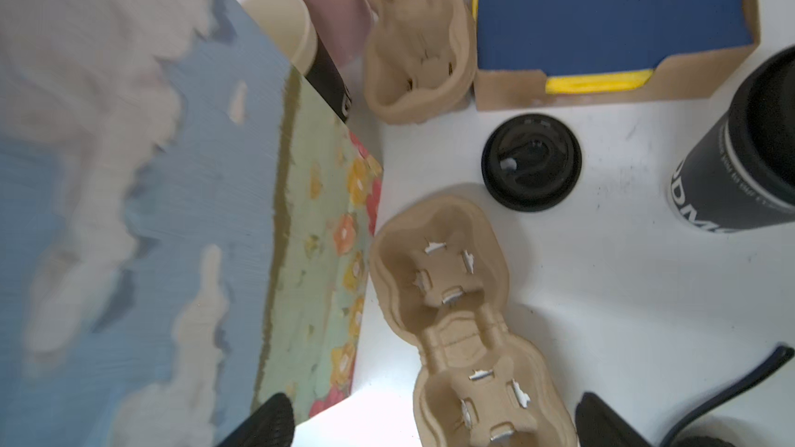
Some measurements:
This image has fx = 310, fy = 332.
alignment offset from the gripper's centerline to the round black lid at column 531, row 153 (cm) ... 8.9 to the right, 2.0 up
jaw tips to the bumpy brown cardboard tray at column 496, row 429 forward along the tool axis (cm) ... 9.7
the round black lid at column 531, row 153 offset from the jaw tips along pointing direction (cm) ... 21.6
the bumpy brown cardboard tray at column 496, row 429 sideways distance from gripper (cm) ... 5.2 to the right
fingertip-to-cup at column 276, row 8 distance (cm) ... 30.8
